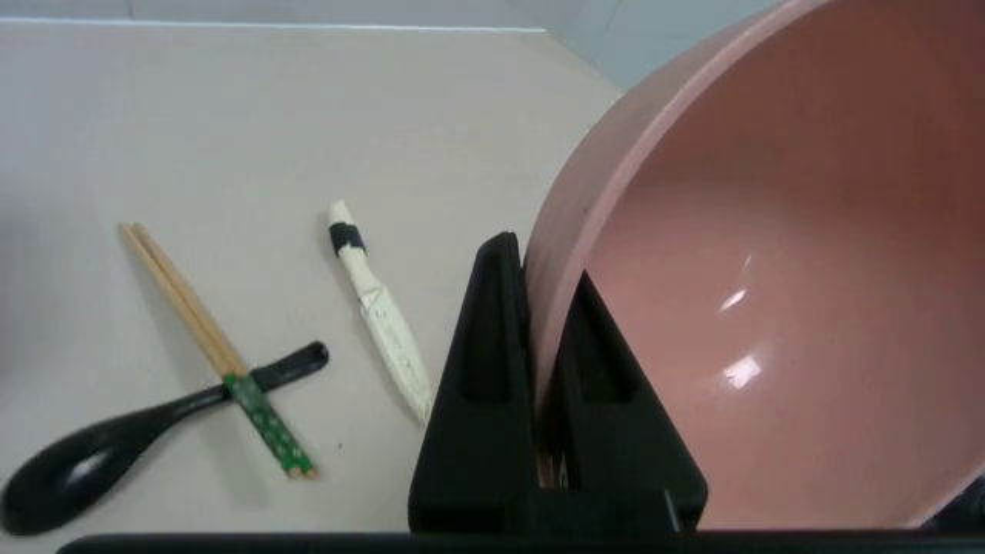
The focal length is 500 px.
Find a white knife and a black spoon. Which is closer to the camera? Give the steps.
White knife: pixel (380, 316), depth ~ 36.0 cm
Black spoon: pixel (106, 453), depth ~ 23.7 cm
Depths: 23.7 < 36.0
Closer: black spoon
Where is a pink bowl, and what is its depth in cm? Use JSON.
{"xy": [785, 262], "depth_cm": 15.6}
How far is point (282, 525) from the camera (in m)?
0.26
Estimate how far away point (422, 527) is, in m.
0.06
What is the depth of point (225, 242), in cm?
37.6
